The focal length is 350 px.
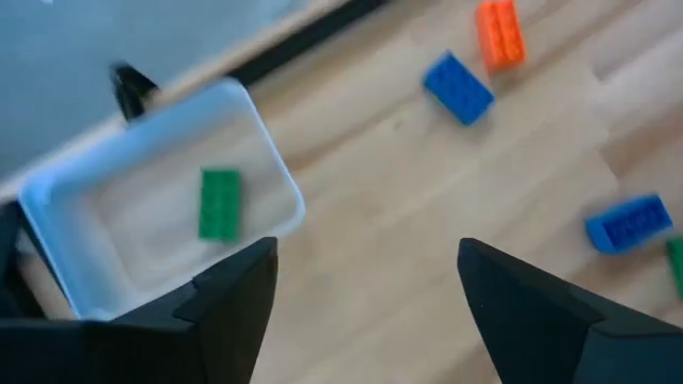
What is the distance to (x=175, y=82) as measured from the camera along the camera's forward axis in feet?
1.069

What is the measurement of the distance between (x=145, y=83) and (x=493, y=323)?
1.165 feet

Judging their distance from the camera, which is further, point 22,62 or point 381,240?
point 22,62

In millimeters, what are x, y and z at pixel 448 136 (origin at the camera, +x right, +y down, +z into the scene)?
(102, -58, 336)

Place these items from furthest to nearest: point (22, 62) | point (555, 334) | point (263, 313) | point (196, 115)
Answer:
point (22, 62), point (196, 115), point (263, 313), point (555, 334)

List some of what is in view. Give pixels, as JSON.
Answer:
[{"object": "clear rectangular tray", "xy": [263, 141]}]

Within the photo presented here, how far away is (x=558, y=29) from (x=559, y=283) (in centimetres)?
37.4

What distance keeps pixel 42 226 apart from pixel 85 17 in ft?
3.326

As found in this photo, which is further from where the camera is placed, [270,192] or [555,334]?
[270,192]

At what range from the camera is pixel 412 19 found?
344mm

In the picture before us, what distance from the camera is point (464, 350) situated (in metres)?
0.321

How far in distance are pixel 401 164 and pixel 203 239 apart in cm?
19.4

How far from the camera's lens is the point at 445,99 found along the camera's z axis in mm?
329

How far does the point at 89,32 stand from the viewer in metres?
0.977

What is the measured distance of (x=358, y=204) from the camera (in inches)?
12.91

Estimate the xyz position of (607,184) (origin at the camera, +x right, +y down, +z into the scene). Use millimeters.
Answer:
(261, -11, 338)

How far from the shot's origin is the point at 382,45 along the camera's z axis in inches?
13.42

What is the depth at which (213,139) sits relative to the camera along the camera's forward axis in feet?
1.075
